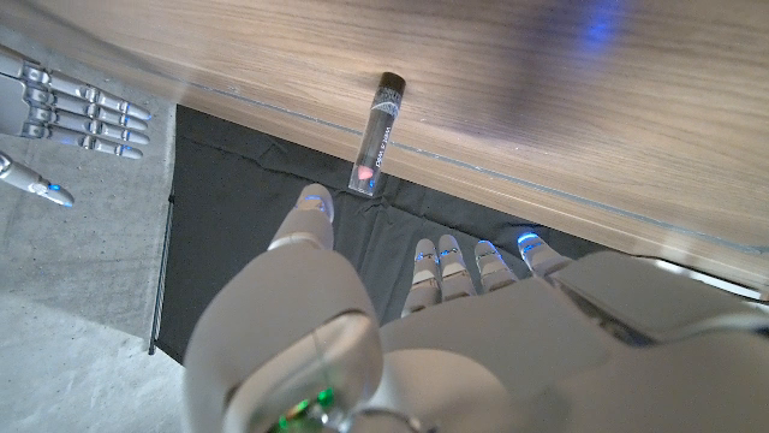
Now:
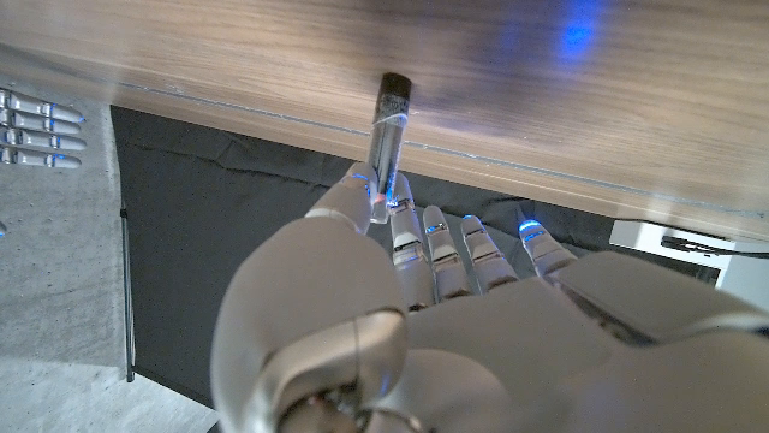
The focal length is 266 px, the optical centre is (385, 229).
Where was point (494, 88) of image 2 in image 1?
[479, 97]
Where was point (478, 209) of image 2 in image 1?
[492, 231]
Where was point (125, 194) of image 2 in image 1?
[175, 182]
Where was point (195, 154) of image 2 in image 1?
[239, 153]
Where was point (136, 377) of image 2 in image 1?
[157, 351]
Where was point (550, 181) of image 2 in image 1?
[554, 200]
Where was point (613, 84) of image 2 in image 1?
[566, 96]
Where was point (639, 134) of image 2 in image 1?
[606, 146]
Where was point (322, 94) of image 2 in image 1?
[349, 98]
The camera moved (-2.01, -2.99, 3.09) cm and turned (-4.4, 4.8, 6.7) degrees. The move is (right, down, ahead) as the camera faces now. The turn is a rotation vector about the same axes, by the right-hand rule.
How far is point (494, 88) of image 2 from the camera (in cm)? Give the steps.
Match in image 1: (479, 97)
Lens distortion: small, but non-square pixels can throw off triangulation
Depth ≈ 13.6 cm
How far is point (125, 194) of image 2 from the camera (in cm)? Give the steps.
Match in image 1: (175, 182)
Lens distortion: small
Corrected for the turn = (175, 182) rotated by (4.4, -4.8, -6.7) degrees = (127, 185)
Parallax in y = 185 − 194 = -9 px, too small to triangulate
Depth ≈ 81.9 cm
